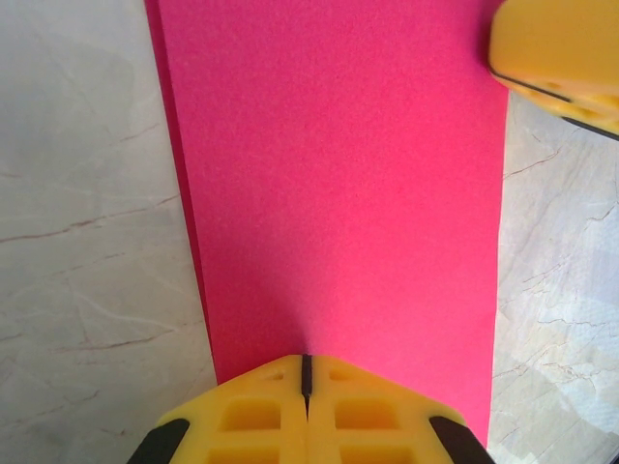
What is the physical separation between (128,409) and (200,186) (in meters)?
0.04

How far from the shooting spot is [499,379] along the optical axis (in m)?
0.16

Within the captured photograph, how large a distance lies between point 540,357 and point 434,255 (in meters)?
0.12

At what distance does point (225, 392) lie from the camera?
0.07m

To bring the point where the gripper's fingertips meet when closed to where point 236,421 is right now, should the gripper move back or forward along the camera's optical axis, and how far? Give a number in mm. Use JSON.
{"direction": "back", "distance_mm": 21}

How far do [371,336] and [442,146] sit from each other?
2.15 inches

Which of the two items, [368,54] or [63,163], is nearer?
[63,163]

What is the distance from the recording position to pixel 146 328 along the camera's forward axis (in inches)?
2.72

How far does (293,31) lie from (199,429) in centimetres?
7.1

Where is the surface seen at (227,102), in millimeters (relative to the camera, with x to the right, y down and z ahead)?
(-13, -23, 66)

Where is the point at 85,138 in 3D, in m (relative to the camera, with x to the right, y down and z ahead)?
(-0.033, -0.014, 0.057)

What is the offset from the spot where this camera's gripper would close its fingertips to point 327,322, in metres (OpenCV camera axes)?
(0.005, -0.013, 0.000)

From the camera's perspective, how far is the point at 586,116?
0.10 m

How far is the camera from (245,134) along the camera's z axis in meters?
0.07

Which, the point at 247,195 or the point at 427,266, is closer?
the point at 247,195

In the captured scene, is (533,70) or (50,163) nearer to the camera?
(50,163)

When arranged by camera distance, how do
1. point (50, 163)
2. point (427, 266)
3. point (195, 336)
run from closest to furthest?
point (50, 163) → point (195, 336) → point (427, 266)

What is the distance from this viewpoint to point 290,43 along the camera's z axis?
7.0cm

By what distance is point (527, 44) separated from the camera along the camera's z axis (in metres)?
0.09

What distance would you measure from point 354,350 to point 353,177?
0.153 ft

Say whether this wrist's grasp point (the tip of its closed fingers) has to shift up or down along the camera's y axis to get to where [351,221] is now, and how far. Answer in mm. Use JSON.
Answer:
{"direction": "up", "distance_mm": 38}

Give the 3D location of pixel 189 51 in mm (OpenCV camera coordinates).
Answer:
(-19, -29, 61)

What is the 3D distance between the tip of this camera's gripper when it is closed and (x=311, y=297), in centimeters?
2.1

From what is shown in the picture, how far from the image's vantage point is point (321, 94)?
3.00 inches

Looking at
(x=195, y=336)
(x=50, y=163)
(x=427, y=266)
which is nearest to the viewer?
(x=50, y=163)

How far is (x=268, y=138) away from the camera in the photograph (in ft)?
0.24
